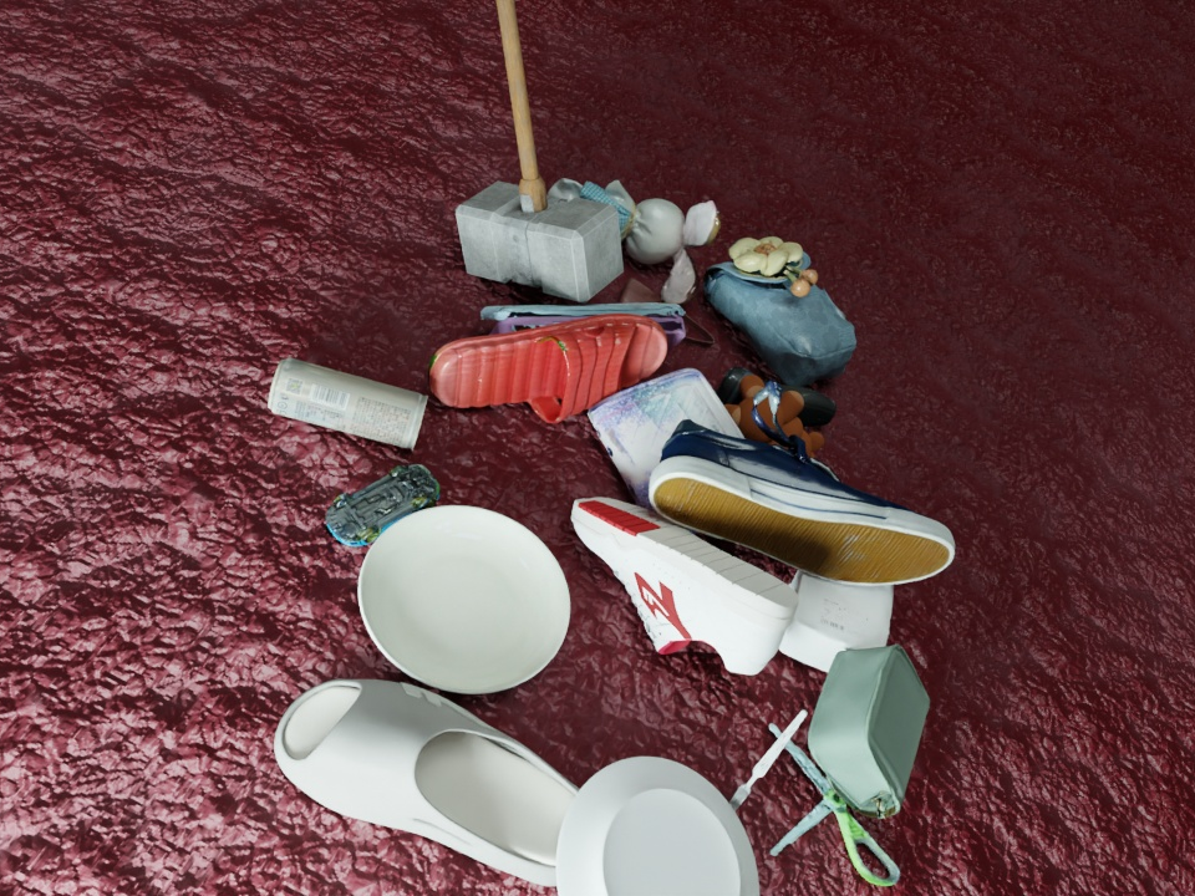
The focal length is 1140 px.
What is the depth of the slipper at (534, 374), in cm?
113.8
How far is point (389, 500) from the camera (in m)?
1.002
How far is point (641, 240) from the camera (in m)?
1.284
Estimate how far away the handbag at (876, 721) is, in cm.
101.6
